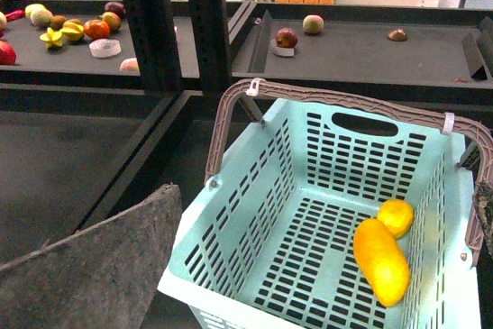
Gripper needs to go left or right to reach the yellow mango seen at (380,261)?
right
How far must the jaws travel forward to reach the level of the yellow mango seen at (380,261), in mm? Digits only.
250
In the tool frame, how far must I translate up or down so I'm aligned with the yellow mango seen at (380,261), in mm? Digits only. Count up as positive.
-353
